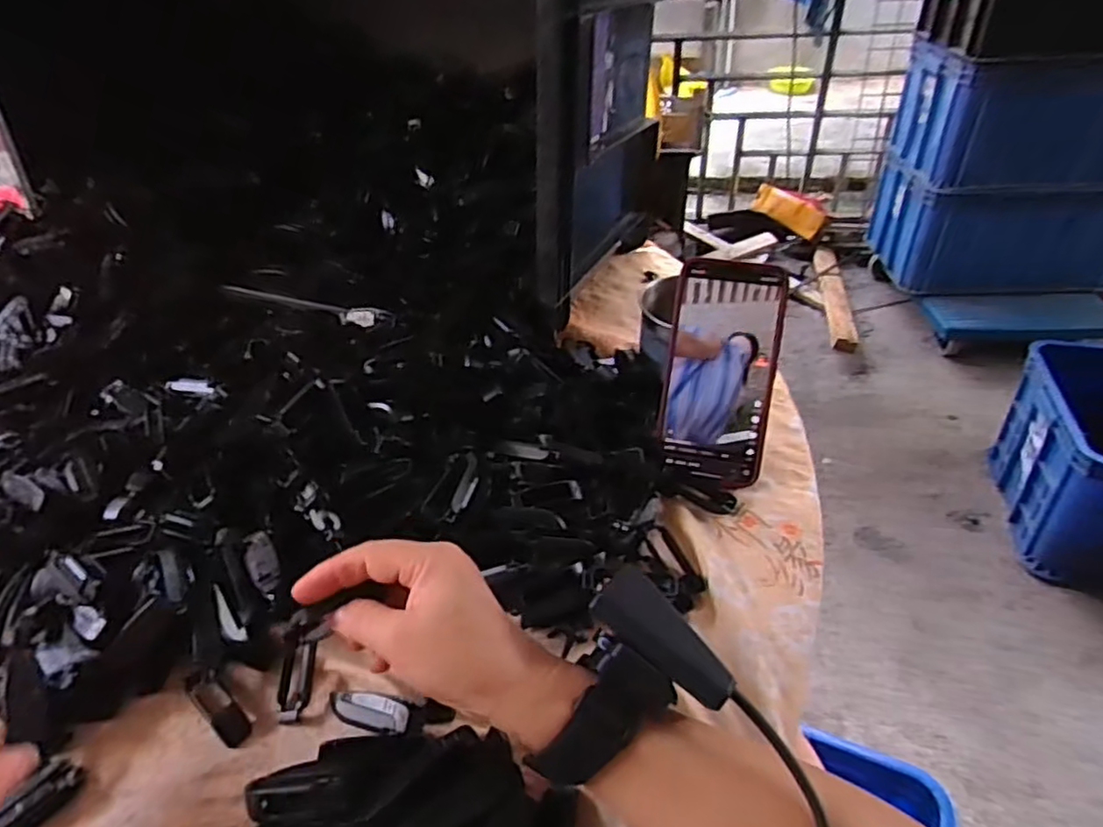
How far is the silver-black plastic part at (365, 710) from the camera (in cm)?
36.2
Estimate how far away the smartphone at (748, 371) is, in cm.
49.9
